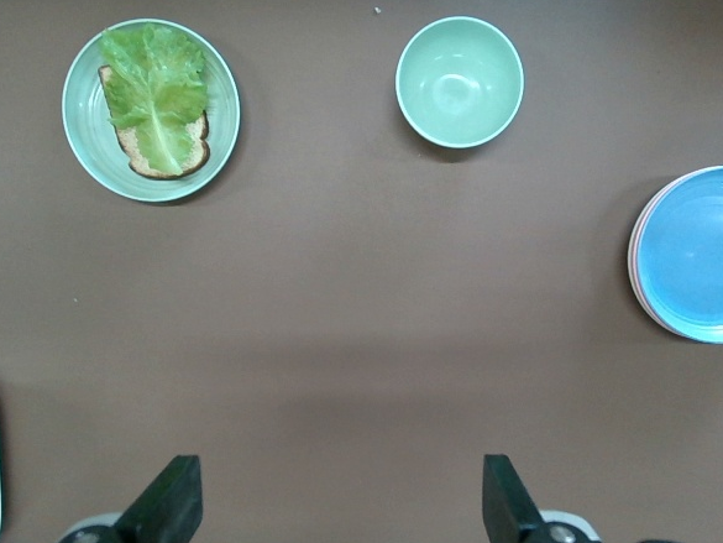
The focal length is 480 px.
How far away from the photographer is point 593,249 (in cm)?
55.7

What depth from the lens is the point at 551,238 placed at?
55.8cm

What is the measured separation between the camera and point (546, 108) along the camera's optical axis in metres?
0.55

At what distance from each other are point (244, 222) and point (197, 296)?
106 mm

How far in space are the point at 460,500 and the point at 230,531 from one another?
29.0cm

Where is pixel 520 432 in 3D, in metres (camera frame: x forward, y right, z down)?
(0.572, 0.194, 0.196)

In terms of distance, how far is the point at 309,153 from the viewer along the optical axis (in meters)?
0.56

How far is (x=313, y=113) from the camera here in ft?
1.83

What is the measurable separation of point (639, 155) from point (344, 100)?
0.35 m

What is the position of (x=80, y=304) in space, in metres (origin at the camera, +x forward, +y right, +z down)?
(0.582, -0.338, 0.040)

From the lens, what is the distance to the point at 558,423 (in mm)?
570

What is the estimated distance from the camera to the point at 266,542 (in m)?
0.59

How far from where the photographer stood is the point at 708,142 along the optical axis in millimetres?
545

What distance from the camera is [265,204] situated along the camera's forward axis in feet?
1.86

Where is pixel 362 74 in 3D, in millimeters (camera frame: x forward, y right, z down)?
(555, 2, -225)

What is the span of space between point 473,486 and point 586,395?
177 millimetres

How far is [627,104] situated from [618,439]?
15.70 inches

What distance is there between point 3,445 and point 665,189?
844mm
